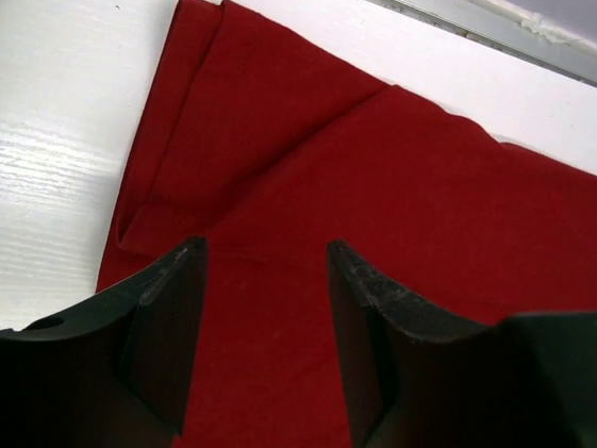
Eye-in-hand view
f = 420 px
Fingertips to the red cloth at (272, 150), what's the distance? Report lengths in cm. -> 11 cm
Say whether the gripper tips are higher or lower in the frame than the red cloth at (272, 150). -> lower
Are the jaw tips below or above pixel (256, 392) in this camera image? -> above
